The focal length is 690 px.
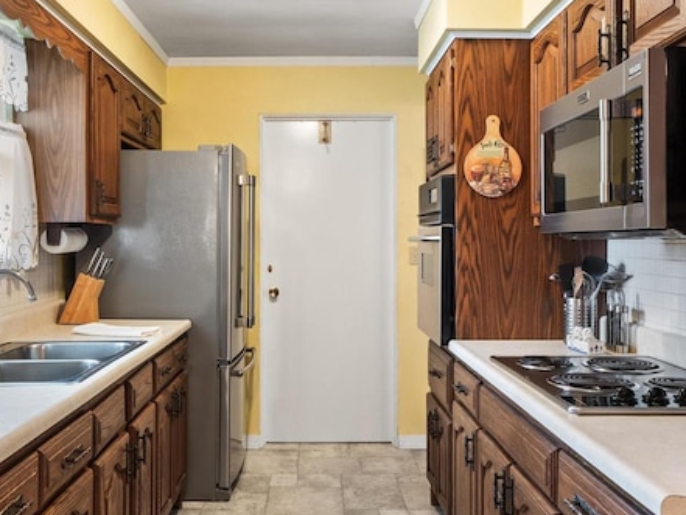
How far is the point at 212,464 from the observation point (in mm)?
3305

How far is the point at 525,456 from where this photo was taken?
1828mm

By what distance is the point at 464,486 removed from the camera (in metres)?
2.53

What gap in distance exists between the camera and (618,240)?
264cm

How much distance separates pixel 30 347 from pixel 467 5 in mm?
2172

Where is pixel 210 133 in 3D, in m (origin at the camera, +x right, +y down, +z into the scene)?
(-0.82, -0.77, 4.19)

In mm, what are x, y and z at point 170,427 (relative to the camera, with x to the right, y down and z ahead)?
(-740, 726, 2903)

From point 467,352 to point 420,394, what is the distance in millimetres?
1819

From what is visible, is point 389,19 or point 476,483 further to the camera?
point 389,19

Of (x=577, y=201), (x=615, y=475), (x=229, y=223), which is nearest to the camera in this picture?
(x=615, y=475)

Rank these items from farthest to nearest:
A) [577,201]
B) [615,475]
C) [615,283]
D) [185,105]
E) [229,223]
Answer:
[185,105], [229,223], [615,283], [577,201], [615,475]

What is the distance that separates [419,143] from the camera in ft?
13.9

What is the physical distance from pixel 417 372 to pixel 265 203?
4.60 feet

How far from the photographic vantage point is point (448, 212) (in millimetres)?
2829

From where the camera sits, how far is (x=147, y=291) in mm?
3260

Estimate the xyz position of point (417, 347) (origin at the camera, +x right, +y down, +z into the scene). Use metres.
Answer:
(0.45, 0.55, 4.23)

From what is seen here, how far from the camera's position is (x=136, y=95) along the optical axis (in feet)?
11.7

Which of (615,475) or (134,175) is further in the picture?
(134,175)

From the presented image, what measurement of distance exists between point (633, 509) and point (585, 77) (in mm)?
1462

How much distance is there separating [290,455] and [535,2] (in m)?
2.77

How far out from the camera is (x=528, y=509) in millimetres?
1791

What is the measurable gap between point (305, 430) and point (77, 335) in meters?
1.94

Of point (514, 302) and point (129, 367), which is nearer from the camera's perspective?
point (129, 367)
